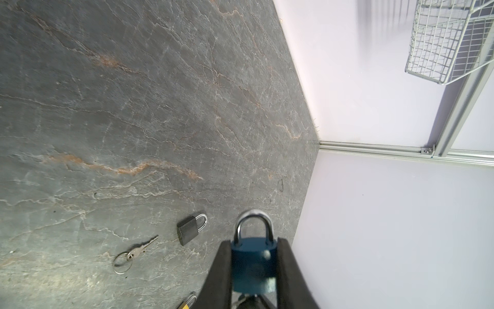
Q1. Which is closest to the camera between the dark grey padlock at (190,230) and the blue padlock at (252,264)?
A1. the blue padlock

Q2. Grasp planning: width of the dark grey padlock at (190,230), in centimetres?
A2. ~3.5 centimetres

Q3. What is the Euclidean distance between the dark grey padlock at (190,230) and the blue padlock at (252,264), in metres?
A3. ~0.227 metres

